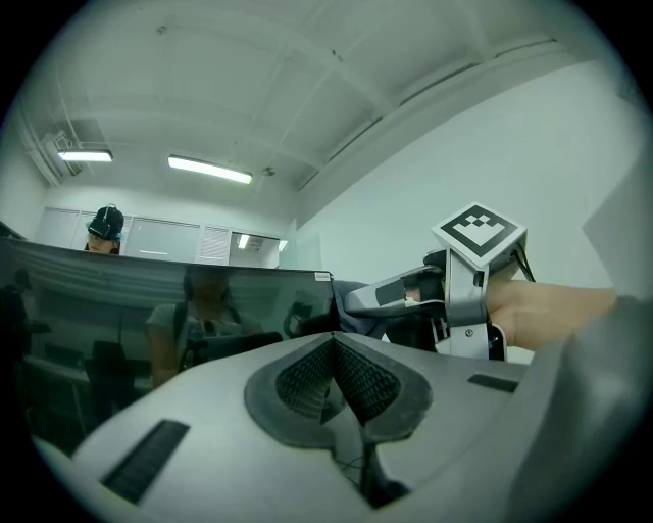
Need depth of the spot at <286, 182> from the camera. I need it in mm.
3185 millimetres.
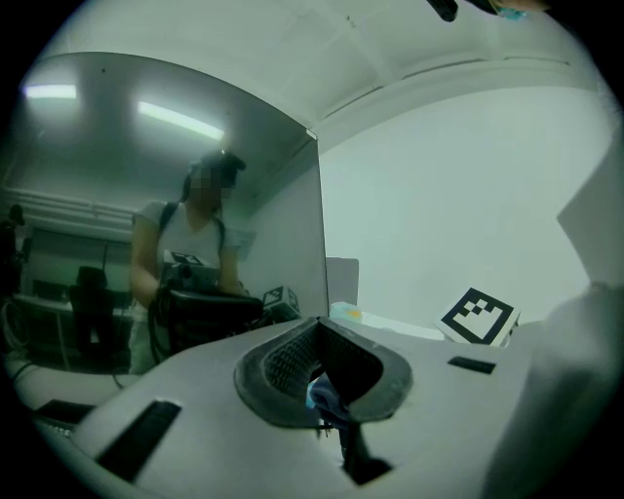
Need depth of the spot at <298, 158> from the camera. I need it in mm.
188 millimetres.
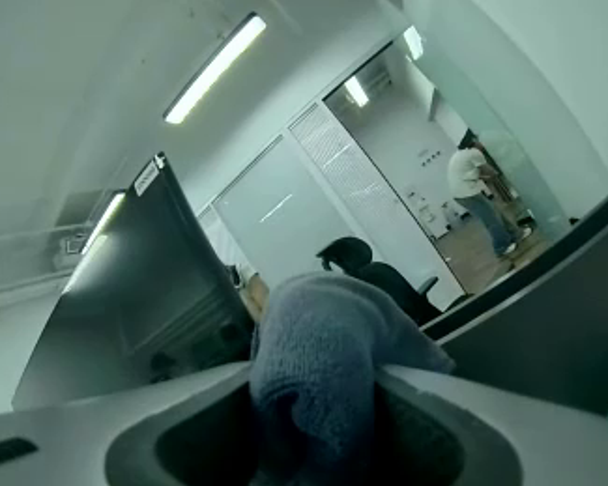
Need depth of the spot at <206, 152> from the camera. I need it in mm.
3028 millimetres.
